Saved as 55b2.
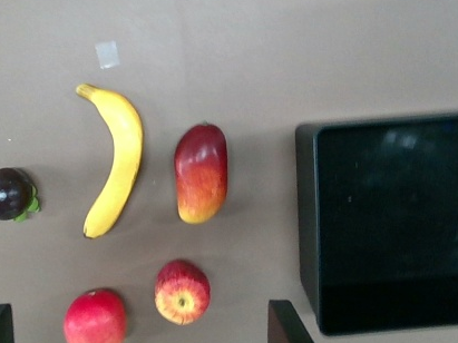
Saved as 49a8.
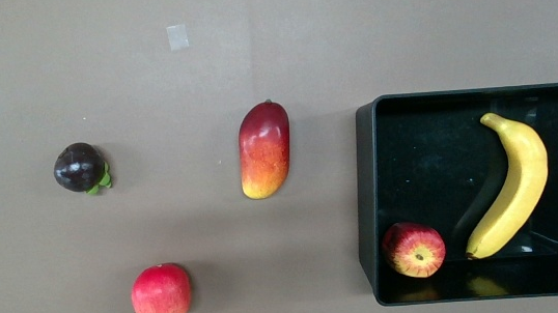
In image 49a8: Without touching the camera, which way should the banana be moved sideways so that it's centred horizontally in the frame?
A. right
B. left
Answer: B. left
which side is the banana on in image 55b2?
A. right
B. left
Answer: B. left
